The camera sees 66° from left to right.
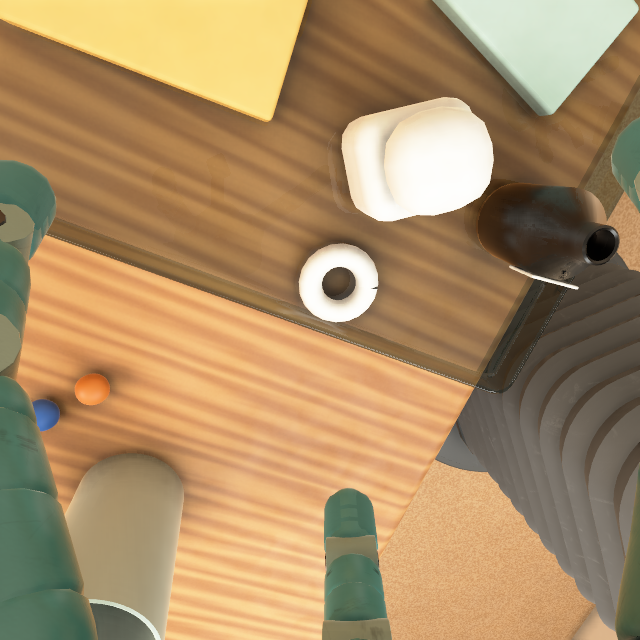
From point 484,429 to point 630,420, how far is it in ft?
1.18

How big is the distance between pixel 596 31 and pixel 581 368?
365mm

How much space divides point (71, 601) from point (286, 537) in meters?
0.40

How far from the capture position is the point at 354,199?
0.31 metres

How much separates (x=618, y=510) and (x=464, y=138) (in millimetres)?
409

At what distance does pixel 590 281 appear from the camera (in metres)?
0.72

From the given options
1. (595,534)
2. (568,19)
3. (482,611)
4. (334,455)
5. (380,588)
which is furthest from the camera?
(482,611)

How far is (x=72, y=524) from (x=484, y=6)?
15.66 inches

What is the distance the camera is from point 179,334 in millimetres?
344

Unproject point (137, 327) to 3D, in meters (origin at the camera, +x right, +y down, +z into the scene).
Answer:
(-0.126, 0.005, 0.338)

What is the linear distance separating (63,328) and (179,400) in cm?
9.3

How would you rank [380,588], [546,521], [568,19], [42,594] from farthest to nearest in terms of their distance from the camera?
[546,521], [568,19], [380,588], [42,594]

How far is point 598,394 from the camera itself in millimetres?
514

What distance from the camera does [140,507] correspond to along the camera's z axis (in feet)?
1.04

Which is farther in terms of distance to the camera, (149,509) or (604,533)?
(604,533)

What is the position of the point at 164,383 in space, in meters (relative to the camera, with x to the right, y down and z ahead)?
(-0.112, 0.046, 0.355)

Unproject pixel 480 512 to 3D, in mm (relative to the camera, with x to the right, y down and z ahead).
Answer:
(467, 560, 1428)

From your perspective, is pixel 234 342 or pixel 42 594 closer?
pixel 42 594

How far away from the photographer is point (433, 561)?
1.46 meters

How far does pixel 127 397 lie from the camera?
0.35 m

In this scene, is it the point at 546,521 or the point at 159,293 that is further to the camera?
the point at 546,521

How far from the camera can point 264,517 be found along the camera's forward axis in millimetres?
407

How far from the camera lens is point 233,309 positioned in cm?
34.5
